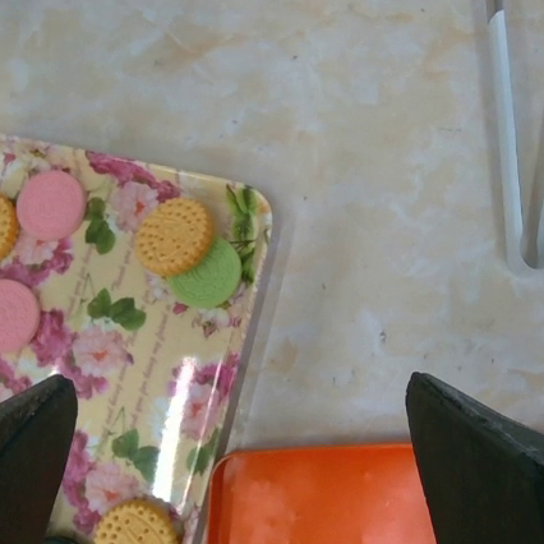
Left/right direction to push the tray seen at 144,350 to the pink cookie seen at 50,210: left.
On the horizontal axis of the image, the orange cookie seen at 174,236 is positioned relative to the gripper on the left.
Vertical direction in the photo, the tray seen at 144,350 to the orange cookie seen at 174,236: up.
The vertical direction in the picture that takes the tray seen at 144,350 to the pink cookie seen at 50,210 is up.
